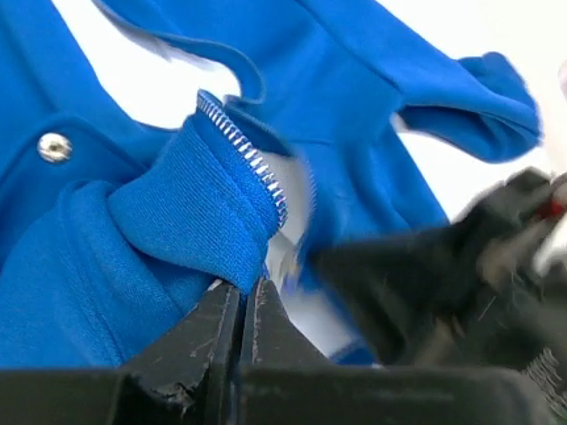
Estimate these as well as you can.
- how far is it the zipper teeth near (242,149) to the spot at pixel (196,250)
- 1.2 in
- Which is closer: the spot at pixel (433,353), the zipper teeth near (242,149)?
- The zipper teeth near (242,149)
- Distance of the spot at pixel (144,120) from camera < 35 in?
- Yes
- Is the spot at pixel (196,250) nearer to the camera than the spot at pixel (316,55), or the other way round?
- The spot at pixel (196,250)
